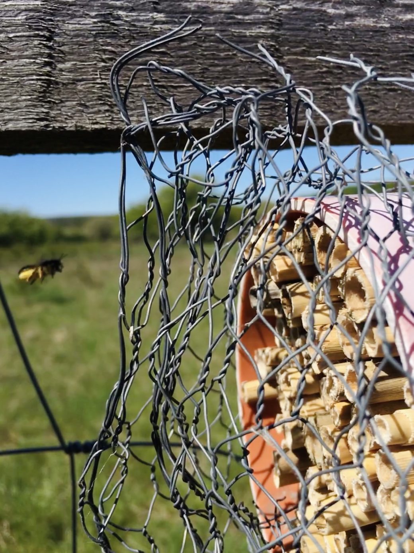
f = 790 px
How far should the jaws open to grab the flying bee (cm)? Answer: 0.5 cm.
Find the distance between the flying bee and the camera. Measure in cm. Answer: 21.9 cm.
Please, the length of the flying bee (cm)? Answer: 1.3 cm.
